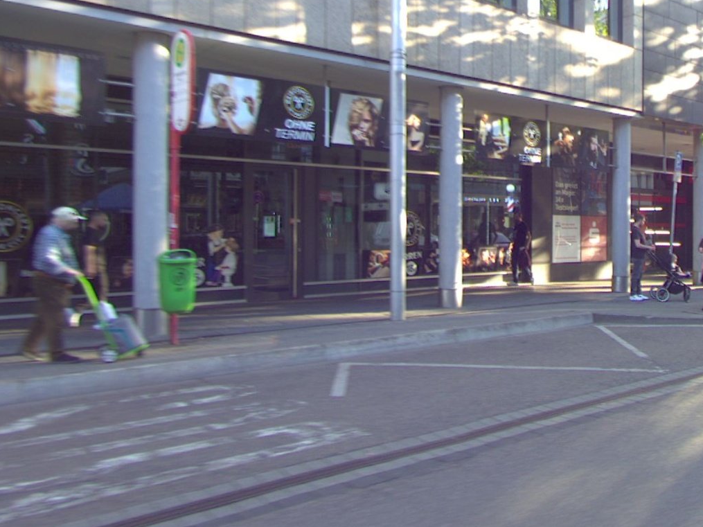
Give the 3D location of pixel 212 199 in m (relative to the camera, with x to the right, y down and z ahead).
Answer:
(-3.72, -1.71, 19.61)

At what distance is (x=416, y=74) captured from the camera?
449 inches

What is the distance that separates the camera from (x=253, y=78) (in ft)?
33.3

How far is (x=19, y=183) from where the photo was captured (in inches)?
679

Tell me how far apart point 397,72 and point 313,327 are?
12.9 feet

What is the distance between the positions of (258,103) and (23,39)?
290cm

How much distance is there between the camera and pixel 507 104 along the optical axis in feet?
45.8

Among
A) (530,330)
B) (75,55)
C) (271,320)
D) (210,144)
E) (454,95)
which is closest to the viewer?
(75,55)

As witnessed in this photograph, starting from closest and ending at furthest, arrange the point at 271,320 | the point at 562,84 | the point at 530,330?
the point at 530,330, the point at 271,320, the point at 562,84

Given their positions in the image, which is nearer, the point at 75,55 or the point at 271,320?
the point at 75,55

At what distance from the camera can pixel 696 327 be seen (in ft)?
32.4

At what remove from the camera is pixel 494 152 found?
12.7 m

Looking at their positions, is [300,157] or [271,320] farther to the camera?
[300,157]

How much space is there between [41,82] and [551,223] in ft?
41.4

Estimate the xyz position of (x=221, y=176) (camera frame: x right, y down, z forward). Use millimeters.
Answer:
(-3504, -2325, 19672)

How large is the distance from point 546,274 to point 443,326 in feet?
30.2

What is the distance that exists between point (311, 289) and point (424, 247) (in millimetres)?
2994

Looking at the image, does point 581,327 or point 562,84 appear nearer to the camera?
point 581,327

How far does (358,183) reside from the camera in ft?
48.4

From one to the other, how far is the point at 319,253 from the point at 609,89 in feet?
24.4

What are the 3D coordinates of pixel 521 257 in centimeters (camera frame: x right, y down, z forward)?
(406, -12, 1610)

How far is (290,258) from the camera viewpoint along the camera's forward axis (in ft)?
46.8

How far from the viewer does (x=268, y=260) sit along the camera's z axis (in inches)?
611
